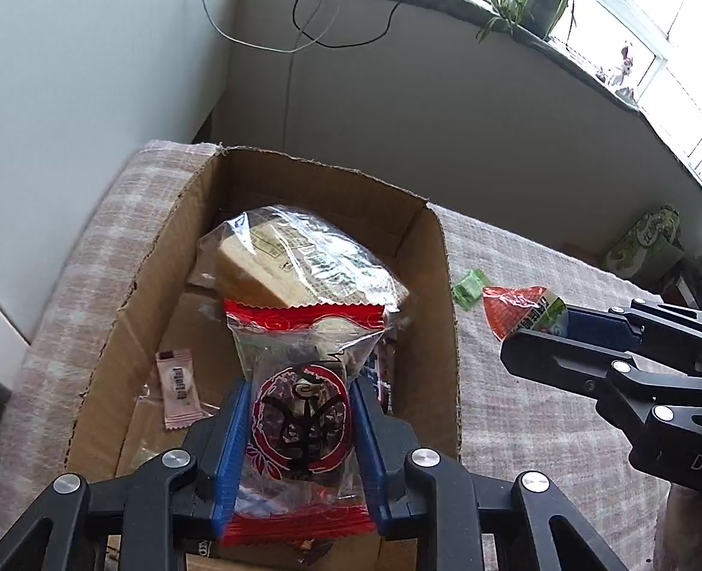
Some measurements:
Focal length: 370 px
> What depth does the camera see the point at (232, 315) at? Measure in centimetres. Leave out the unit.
12.7
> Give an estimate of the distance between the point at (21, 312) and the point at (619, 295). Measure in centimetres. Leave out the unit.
67.0
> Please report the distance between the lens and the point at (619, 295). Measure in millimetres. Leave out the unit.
440
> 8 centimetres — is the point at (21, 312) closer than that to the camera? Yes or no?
No
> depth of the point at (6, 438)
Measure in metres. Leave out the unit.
0.135
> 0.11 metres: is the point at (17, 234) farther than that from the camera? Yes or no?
Yes
